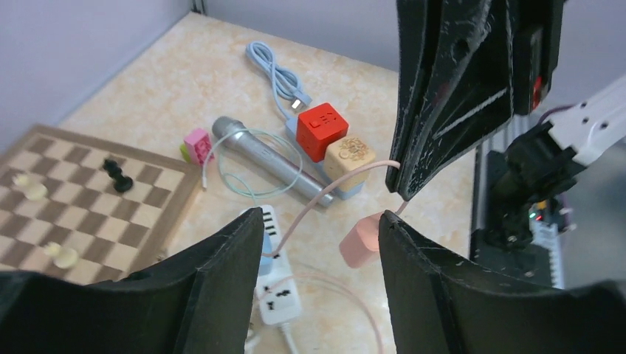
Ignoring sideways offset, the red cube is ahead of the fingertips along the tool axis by 0.287m.
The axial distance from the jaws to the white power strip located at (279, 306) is 0.047m.
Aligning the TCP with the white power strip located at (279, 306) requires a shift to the left.
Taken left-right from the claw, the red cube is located 0.007m right.
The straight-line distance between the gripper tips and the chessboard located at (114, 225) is 0.392m.
